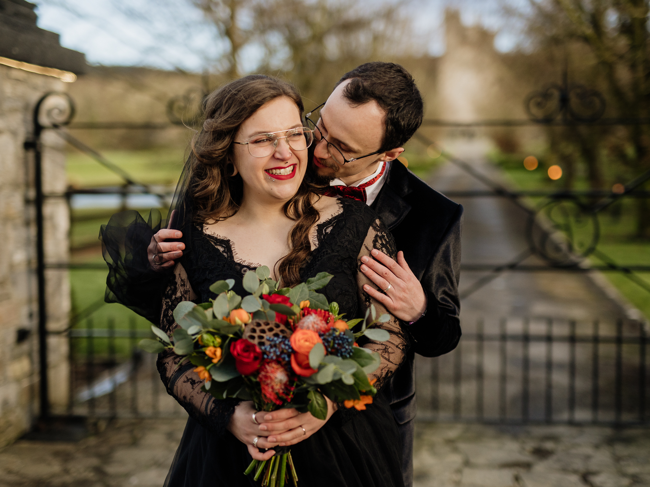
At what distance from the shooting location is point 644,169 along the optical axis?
31.2ft

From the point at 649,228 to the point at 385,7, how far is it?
672 cm

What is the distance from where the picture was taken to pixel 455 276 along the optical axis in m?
2.27

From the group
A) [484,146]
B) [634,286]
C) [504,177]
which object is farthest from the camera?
[484,146]

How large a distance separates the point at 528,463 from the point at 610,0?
7620 mm

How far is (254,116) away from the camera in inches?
76.3

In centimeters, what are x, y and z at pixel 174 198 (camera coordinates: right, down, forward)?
(-63, -19, 236)

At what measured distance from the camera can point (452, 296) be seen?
7.29 ft

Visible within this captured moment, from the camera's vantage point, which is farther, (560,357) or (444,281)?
(560,357)

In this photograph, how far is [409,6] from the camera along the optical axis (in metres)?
10.5

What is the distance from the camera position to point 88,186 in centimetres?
1852

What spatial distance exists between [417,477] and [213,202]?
8.38ft

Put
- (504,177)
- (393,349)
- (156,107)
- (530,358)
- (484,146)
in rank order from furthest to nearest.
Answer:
(484,146), (504,177), (156,107), (530,358), (393,349)

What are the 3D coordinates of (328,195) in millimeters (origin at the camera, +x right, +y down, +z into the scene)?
(15, -186, 2184)

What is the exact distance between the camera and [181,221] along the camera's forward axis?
2.12 metres

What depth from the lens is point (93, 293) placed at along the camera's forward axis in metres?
8.96

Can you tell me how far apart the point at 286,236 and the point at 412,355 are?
79 centimetres

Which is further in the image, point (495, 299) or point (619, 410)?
point (495, 299)

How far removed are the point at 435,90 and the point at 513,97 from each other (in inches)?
128

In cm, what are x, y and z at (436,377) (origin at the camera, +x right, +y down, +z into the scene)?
(98, 118, 493)

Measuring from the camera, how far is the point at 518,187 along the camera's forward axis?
21.9 metres

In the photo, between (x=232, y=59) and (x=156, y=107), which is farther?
(x=156, y=107)

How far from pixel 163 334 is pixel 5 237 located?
2.86 metres
